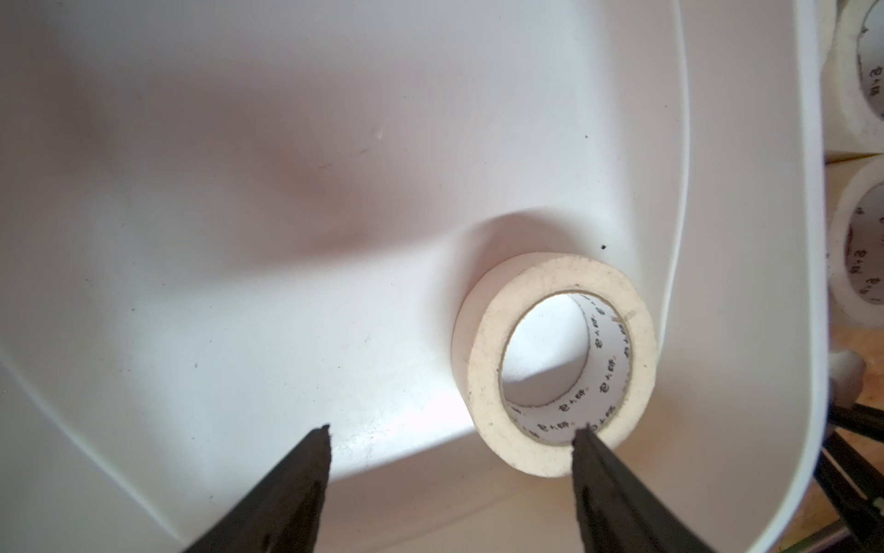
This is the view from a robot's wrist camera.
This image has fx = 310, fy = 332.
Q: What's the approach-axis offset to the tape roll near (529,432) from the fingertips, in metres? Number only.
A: 0.047
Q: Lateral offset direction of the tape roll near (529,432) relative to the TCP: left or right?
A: right
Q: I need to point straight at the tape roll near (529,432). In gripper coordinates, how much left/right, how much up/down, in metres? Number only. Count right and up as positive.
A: 0.044, -0.058
